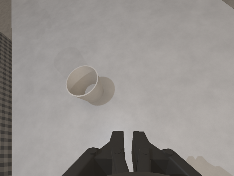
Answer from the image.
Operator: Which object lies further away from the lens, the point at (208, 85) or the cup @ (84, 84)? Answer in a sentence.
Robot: Comparing the point at (208, 85) with the cup @ (84, 84), the object at greater depth is the cup @ (84, 84).
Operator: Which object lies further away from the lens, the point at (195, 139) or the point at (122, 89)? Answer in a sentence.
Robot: Comparing the point at (195, 139) with the point at (122, 89), the object at greater depth is the point at (122, 89).
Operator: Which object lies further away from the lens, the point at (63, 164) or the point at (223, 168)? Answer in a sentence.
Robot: Comparing the point at (63, 164) with the point at (223, 168), the object at greater depth is the point at (63, 164).
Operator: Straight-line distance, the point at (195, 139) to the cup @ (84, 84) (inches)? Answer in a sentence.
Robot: A straight line from the point at (195, 139) to the cup @ (84, 84) would be 12.1 inches long.
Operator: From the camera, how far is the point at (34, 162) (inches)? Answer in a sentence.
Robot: By my estimate, the point at (34, 162) is 14.6 inches from the camera.
